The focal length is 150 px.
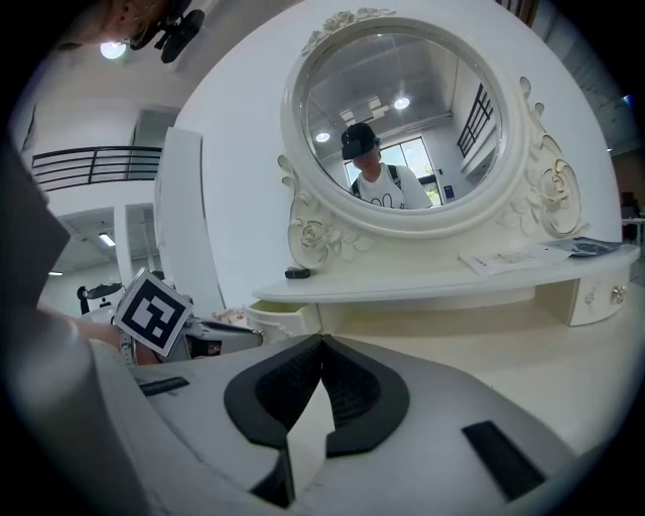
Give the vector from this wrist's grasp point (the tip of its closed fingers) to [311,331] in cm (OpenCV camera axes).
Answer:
(-0.9, 6.6, 12.4)

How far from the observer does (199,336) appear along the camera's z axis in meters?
0.133

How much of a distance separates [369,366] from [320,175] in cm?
32.4

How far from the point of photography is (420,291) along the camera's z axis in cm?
15.2

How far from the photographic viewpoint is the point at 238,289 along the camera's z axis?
67.2 centimetres

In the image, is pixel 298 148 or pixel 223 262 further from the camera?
pixel 223 262

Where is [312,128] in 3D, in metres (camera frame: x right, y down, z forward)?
(-0.022, -0.316, 0.307)

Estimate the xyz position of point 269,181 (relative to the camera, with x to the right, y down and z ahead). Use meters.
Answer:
(-0.163, -0.234, 0.431)

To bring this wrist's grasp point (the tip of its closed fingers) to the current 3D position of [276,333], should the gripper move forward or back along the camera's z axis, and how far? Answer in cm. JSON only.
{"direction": "forward", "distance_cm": 12.4}

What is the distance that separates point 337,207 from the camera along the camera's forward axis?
290 mm

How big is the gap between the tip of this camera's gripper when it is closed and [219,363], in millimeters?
65

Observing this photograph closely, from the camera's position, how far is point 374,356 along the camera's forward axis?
0.250 feet

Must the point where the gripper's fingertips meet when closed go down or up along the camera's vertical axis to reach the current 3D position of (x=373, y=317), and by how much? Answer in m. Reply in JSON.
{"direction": "down", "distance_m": 0.062}

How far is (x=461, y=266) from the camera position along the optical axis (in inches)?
7.18

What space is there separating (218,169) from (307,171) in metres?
0.631

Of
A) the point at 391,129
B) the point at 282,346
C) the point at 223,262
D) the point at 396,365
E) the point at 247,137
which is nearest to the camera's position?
the point at 396,365

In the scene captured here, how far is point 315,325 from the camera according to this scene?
24.0cm

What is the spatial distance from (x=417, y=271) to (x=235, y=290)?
0.766 metres

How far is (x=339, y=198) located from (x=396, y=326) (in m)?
0.254

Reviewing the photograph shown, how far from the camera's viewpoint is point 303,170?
31.3 cm

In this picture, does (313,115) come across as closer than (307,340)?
No

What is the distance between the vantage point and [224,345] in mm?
157

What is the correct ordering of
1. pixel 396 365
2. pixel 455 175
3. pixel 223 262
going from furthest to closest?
pixel 223 262, pixel 455 175, pixel 396 365

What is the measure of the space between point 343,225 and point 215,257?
2.652ft

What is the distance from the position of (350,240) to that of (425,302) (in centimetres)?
18.6

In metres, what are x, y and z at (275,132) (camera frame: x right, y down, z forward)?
(-0.143, -0.385, 0.381)
